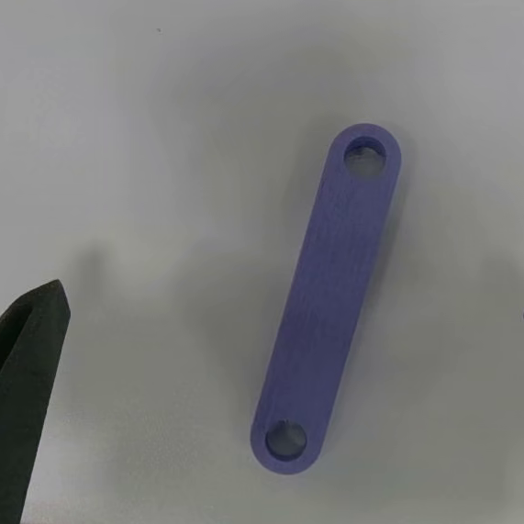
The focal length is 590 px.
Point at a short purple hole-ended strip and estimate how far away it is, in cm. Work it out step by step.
Location: (325, 297)
Edge pixels: (278, 472), (375, 125)
Size in pixels = √((375 - 278)² + (472 - 125)²) = 360 px
Real size ≈ 8.8 cm
Distance from the camera = focal length × real size / size in pixels = 590 × 8.8 / 360 = 14.4 cm
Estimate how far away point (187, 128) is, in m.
0.160
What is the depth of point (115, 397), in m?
0.157
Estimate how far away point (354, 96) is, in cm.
15.6
